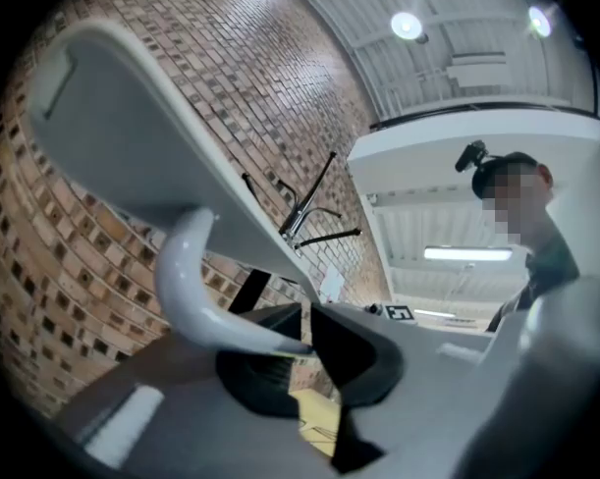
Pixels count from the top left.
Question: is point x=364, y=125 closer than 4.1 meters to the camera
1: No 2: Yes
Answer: 2

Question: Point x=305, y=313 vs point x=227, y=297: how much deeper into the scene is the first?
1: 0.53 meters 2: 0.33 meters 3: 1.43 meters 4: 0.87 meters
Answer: 2

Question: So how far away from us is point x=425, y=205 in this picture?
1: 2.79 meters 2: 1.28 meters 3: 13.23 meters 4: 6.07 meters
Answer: 2

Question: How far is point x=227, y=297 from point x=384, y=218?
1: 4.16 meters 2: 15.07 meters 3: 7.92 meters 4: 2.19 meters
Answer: 4

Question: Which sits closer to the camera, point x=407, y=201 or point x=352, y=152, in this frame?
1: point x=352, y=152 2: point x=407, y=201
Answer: 1

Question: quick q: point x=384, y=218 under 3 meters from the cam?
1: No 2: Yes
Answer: 2

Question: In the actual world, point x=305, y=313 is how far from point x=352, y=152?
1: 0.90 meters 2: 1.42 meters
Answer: 2

